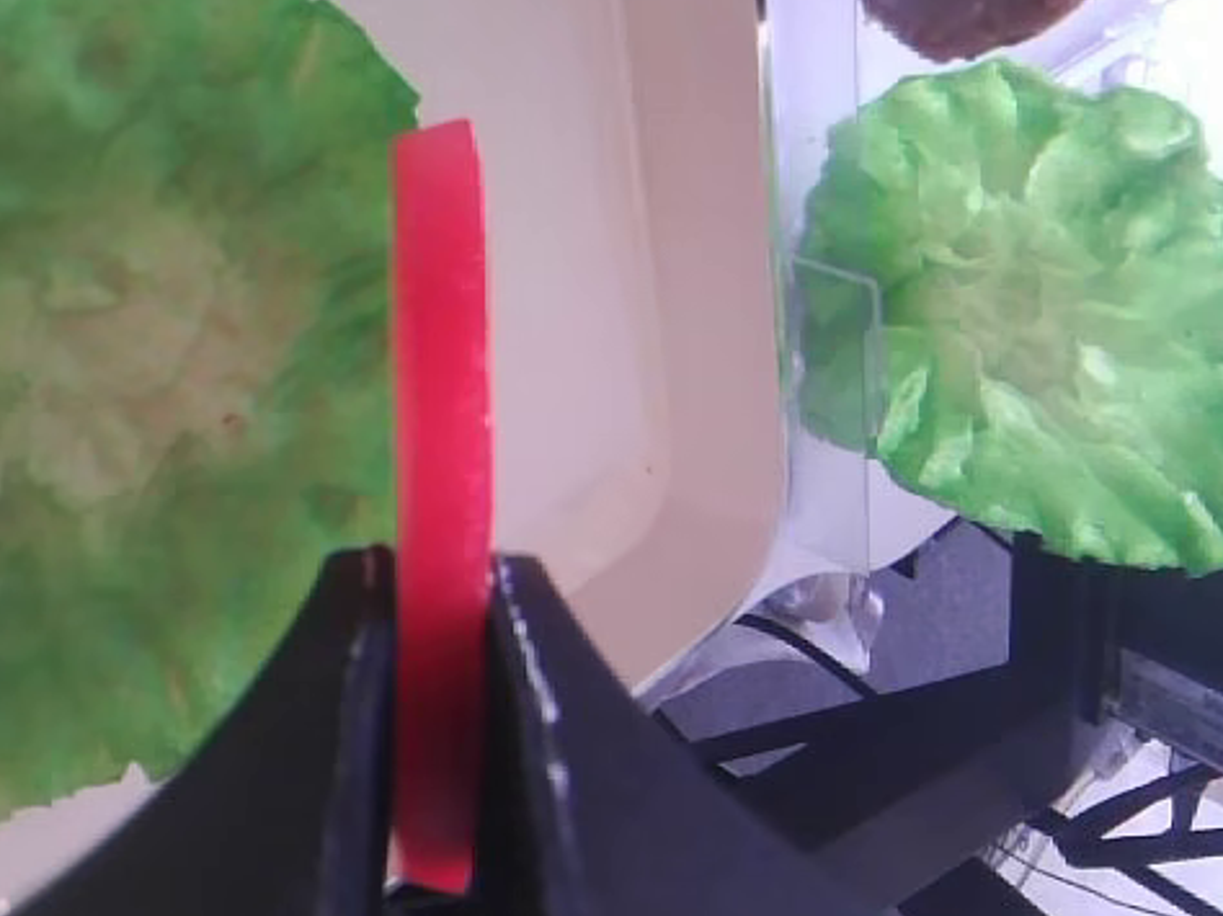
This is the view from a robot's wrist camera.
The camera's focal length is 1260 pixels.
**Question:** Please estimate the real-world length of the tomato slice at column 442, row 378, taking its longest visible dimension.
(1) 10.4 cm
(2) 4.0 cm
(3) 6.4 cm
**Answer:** (3) 6.4 cm

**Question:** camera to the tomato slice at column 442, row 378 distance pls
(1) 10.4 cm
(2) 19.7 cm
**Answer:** (1) 10.4 cm

